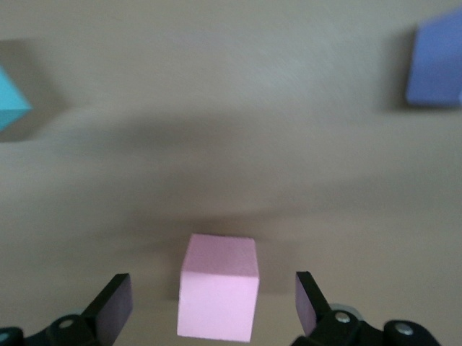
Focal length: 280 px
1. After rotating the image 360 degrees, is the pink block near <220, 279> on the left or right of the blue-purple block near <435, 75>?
left
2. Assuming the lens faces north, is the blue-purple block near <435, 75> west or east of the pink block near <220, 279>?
east
